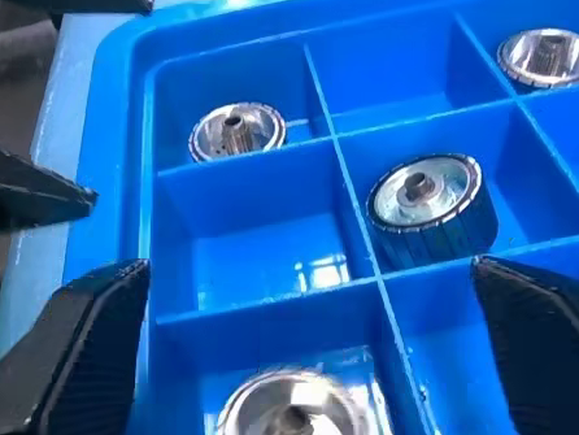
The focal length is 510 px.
Checking: how far is the surface at <377, 139> from my camera right now, in millimetres? Roughly is fine. Leave out the unit. -> 160
If you measured straight from the surface at <517, 218> to the surface at <545, 156> with a ruler, what would you get, in millimetres? Roughly is fine. Leave out the unit. -> 27
Which of the surface at <388, 291> and the surface at <517, 218> is at the greater distance from the camera? -> surface at <517, 218>
Find the distance between the surface at <251, 385> and the surface at <475, 231>. Give it in millimetres. Roughly is fine. Leave out the unit. -> 78
Tell me whether the surface at <251, 385> is closer to the camera than the surface at <545, 156>. -> Yes.
how far away is the surface at <567, 195> from the surface at <377, 139>
Give it in millimetres. Roughly is fine. Leave out the unit. -> 54
I'd like the distance from the camera to the surface at <567, 195>. Give it in millimetres. Roughly is fine. Leave out the unit. -> 144
What distance is the surface at <475, 231> from the camera at, in millimetres? Roughly is fine. Leave out the unit. -> 151
